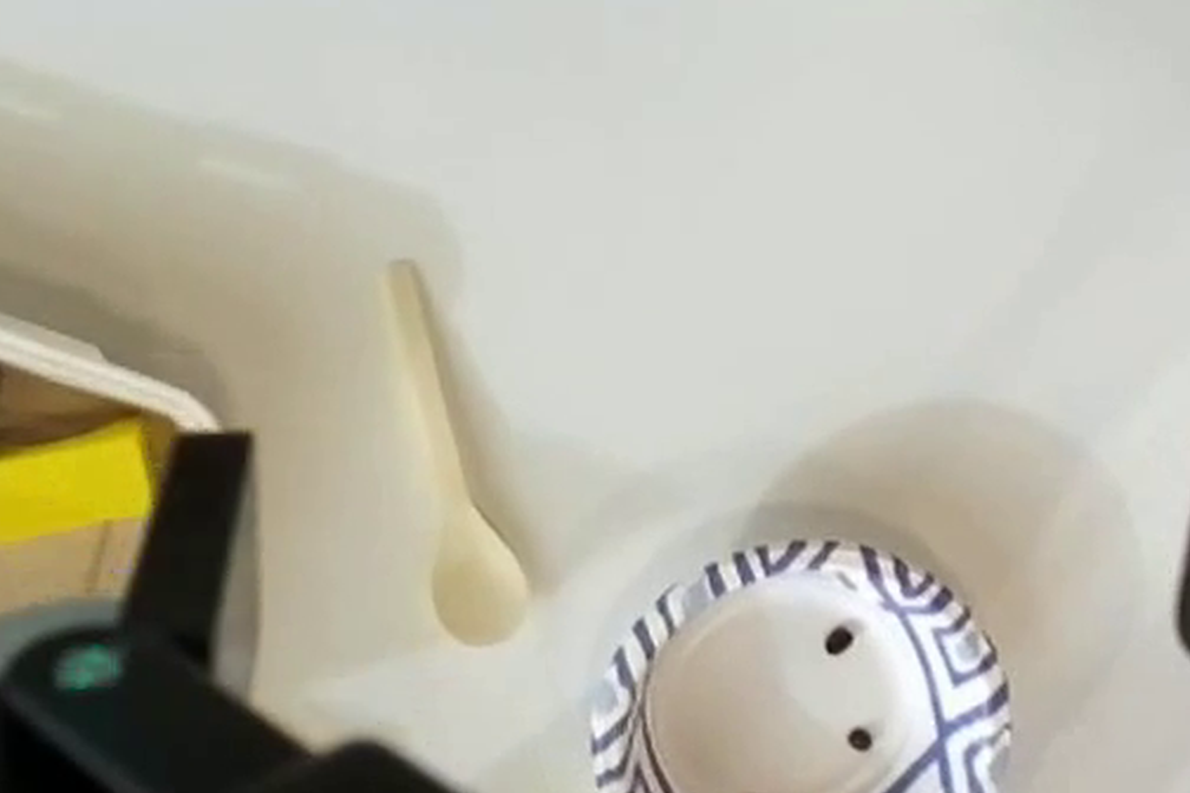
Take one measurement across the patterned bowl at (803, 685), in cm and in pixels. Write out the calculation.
Actual span: about 15.1 cm
Edge pixels: (591, 707), (1009, 711)
Apparent span = sqrt((1009 - 591)^2 + (711 - 707)^2) = 418 px
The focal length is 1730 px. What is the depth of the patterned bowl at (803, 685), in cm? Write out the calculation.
Distance from the camera = focal length * actual span / apparent span = 1730 * 15.1 / 418 = 62.5 cm
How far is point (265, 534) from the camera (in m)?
0.648
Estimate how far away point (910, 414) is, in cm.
63.8
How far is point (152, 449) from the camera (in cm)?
61.4
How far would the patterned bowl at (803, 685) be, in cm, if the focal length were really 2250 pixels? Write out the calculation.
Distance from the camera = focal length * actual span / apparent span = 2250 * 15.1 / 418 = 81.3 cm
